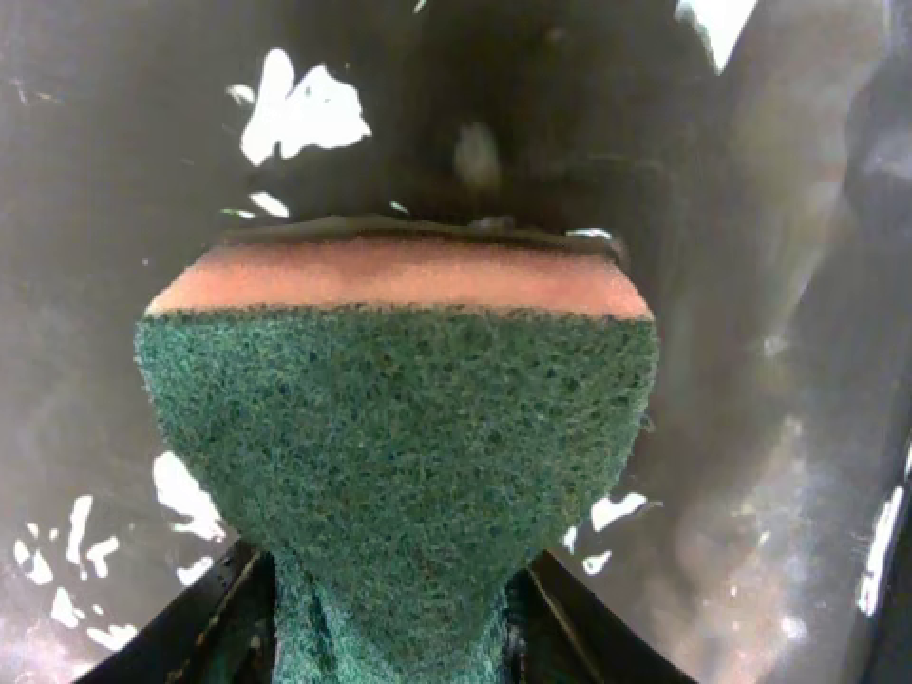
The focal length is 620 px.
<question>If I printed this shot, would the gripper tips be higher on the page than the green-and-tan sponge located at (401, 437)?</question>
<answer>Nope</answer>
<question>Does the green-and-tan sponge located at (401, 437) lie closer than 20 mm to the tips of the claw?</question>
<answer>Nope</answer>
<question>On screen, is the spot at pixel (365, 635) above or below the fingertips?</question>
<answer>Below</answer>
